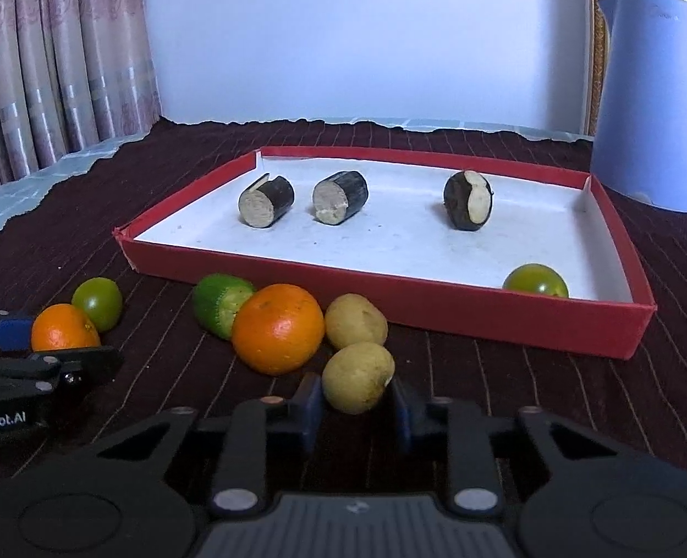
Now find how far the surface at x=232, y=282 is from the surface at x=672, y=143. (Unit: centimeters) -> Somewhere around 40.9 centimetres.
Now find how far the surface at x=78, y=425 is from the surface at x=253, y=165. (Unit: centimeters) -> Somewhere around 29.2 centimetres.
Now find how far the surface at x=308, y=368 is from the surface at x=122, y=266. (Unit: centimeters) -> Somewhere around 19.1 centimetres.
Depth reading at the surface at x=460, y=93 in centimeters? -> The surface at x=460, y=93 sits about 79.6 centimetres away.
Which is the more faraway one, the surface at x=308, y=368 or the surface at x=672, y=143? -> The surface at x=672, y=143 is further.
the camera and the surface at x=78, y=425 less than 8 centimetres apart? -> nope
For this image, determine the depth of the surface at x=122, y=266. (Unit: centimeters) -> Maybe 28.3 centimetres.
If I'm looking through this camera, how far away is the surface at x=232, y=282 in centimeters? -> Somewhere near 20.1 centimetres.
